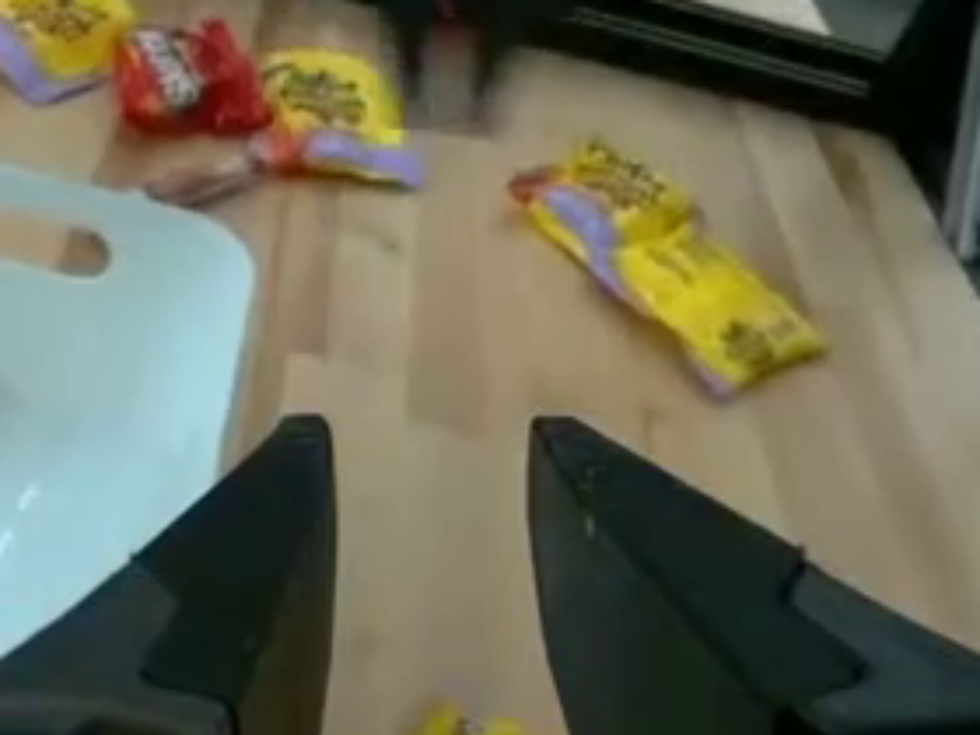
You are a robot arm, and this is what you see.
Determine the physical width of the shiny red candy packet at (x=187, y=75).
about 0.060 m
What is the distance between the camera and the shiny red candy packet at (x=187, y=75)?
about 0.479 m
